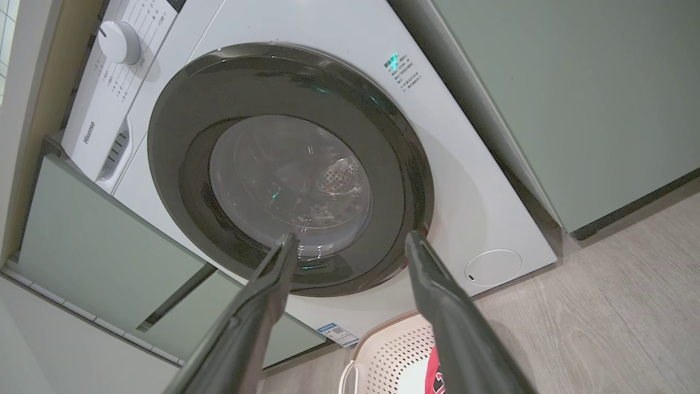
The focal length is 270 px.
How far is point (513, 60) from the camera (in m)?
0.346
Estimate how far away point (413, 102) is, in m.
0.380
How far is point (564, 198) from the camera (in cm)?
45.9
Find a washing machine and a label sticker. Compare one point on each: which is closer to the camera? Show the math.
Washing machine: at (268, 123), depth ≈ 42.5 cm
Label sticker: at (400, 67), depth ≈ 35.5 cm
Comparison: 35.5 < 42.5
Closer to the camera: label sticker
